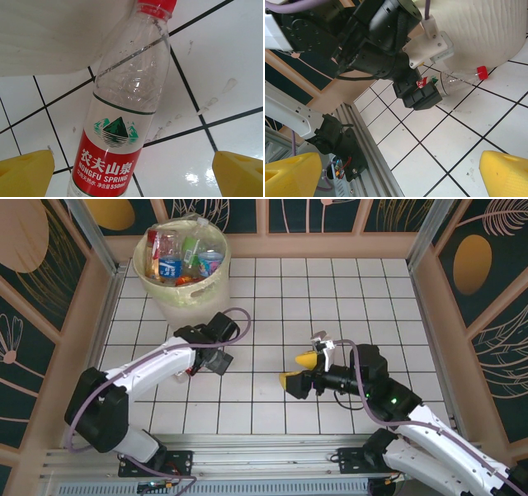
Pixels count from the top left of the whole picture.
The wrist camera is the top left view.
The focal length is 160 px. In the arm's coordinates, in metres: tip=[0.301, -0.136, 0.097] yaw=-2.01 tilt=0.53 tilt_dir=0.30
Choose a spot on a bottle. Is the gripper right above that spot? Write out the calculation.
Bottle: at (123, 114)
Where the gripper would land: (163, 124)
Error right in the picture ≈ -0.021 m
Error up in the picture ≈ 0.019 m
Picture right, in the arm's axes = (cos(yaw), sin(yaw)) = (cos(-2.01), sin(-2.01)) = (-0.425, -0.905)
Picture up, in the arm's axes = (-sin(yaw), cos(yaw)) = (0.905, -0.425)
Move = error right × picture right + error up × picture up = -0.021 × (-0.425, -0.905) + 0.019 × (0.905, -0.425) = (0.026, 0.011) m
Goal = tip + move = (0.301, -0.136) + (0.026, 0.011) = (0.327, -0.125) m
Distance to move = √(0.026² + 0.011²) = 0.028 m
Lined up (within 0.02 m)? 0.028 ≥ 0.02, so no
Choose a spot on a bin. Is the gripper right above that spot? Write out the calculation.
Bin: at (49, 33)
Where the gripper would land: (163, 124)
Error right in the picture ≈ -0.063 m
Error up in the picture ≈ 0.078 m
Picture right, in the arm's axes = (cos(yaw), sin(yaw)) = (cos(-2.01), sin(-2.01)) = (-0.425, -0.905)
Picture up, in the arm's axes = (-sin(yaw), cos(yaw)) = (0.905, -0.425)
Move = error right × picture right + error up × picture up = -0.063 × (-0.425, -0.905) + 0.078 × (0.905, -0.425) = (0.097, 0.024) m
Goal = tip + move = (0.301, -0.136) + (0.097, 0.024) = (0.398, -0.112) m
Distance to move = √(0.097² + 0.024²) = 0.100 m
Lined up (within 0.02 m)? 0.100 ≥ 0.02, so no
